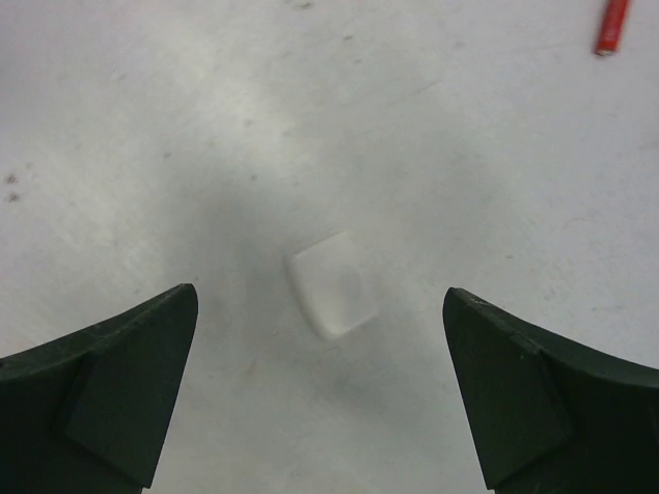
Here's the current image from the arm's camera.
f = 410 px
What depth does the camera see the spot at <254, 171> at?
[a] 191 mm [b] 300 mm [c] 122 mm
a
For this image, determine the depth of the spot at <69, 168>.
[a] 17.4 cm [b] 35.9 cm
a
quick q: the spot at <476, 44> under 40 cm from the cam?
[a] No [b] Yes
b
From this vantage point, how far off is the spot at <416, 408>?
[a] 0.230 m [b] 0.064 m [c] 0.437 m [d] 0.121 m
a
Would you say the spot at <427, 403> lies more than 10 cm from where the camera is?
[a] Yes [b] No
a
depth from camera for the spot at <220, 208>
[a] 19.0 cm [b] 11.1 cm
a
